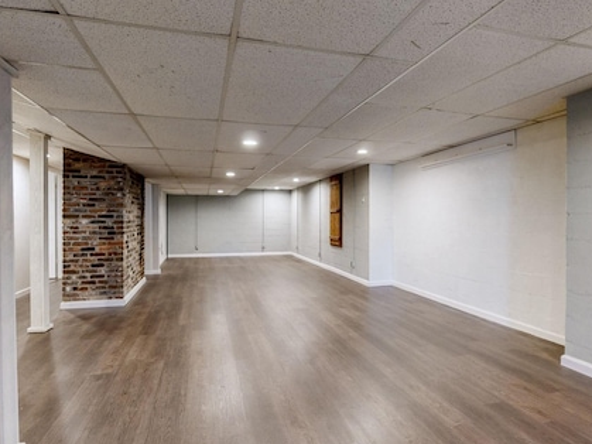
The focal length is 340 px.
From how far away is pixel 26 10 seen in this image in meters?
1.49

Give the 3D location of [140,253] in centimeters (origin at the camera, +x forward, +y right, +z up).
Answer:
(676, -312, -63)

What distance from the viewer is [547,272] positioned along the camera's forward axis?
3.56 m

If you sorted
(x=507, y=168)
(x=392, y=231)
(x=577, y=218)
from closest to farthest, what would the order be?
(x=577, y=218), (x=507, y=168), (x=392, y=231)

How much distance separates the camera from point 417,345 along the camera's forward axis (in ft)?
11.6

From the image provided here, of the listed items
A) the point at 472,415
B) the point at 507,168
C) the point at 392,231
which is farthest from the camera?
the point at 392,231

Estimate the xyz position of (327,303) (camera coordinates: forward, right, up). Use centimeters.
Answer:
(529, 49, -127)

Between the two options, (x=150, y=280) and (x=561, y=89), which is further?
(x=150, y=280)

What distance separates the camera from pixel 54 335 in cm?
382

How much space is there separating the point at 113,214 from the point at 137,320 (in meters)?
1.75

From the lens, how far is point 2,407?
1833 mm

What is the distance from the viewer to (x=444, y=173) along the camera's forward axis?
16.8 feet

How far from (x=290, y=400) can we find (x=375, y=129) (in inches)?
110

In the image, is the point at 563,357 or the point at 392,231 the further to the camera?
the point at 392,231

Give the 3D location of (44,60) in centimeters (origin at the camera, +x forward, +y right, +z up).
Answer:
(195, -147, 95)

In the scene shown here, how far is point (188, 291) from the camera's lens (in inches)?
242

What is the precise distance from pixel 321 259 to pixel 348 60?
733 centimetres

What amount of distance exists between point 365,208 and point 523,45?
474cm

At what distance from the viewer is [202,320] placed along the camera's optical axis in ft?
14.5

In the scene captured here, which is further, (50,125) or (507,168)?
(507,168)

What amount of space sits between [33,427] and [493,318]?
467 cm

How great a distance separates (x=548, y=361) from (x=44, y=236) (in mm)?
5370

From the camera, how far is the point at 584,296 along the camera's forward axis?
9.23ft
